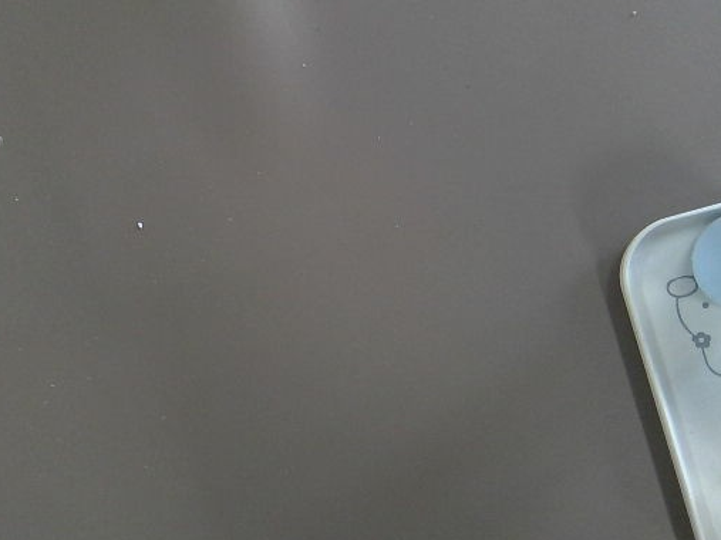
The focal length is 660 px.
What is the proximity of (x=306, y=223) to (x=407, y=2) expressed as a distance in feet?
0.491

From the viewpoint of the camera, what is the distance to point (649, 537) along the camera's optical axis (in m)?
0.393

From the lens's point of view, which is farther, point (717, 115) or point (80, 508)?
point (717, 115)

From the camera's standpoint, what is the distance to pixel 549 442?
1.292 feet

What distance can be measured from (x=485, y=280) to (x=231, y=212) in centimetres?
15.8

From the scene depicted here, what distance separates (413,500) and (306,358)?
10.4cm

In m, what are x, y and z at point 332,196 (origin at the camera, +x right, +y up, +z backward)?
(-0.017, 0.044, -0.398)

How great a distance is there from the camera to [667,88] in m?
0.410

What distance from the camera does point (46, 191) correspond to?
1.286ft

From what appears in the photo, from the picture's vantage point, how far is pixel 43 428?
38.3 cm

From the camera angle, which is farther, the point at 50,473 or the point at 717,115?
the point at 717,115

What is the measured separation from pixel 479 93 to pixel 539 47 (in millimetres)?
46

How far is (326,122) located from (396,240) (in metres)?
0.083

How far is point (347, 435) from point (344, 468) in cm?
1.9

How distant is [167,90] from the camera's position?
0.399m

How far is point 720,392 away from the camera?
15.64 inches

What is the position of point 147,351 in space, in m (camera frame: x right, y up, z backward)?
(-0.127, -0.049, -0.388)

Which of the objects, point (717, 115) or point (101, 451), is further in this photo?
point (717, 115)

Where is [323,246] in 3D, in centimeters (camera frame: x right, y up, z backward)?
(-2.2, 1.4, -39.6)

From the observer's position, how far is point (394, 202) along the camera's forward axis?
0.400 meters

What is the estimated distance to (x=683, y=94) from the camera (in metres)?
0.410
